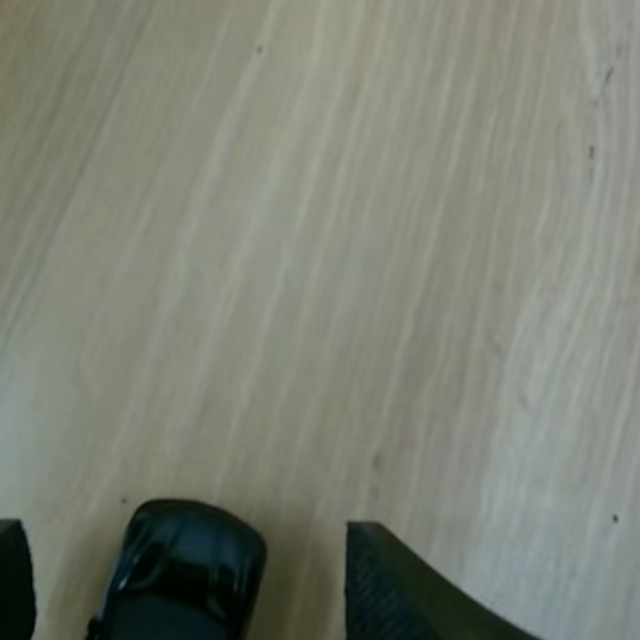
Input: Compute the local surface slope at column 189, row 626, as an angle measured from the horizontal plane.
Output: ~18 degrees
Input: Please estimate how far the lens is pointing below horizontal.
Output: ~72 degrees
